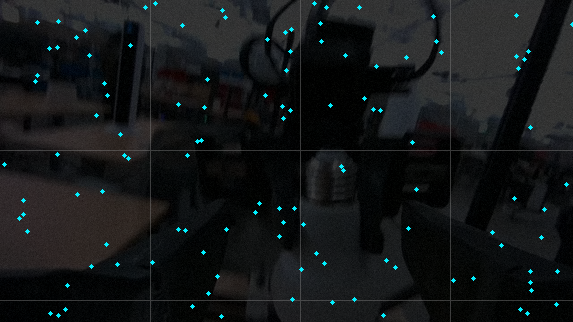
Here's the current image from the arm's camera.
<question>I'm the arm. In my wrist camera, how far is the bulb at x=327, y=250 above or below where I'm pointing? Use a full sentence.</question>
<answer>In the eye-in-hand camera, the up/down gap between the gripper's aim and the bulb at x=327, y=250 is 28 mm down.</answer>
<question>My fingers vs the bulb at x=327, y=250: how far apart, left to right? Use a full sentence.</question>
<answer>In the left-right direction, the bulb at x=327, y=250 is displaced from the claw by 8 mm right.</answer>
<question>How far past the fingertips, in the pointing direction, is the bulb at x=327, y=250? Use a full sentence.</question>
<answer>To be level with the bulb at x=327, y=250, the gripper must still advance 15 mm.</answer>
